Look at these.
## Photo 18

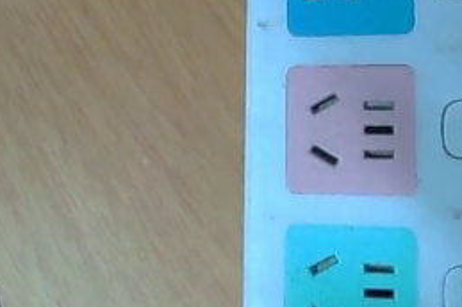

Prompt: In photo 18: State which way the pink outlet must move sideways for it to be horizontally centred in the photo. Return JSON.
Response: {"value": "left"}

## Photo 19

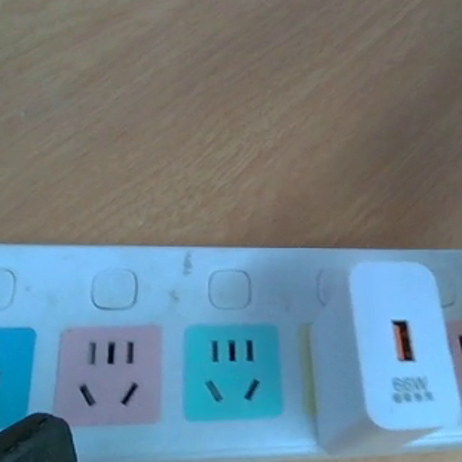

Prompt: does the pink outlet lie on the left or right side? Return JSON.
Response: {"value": "left"}

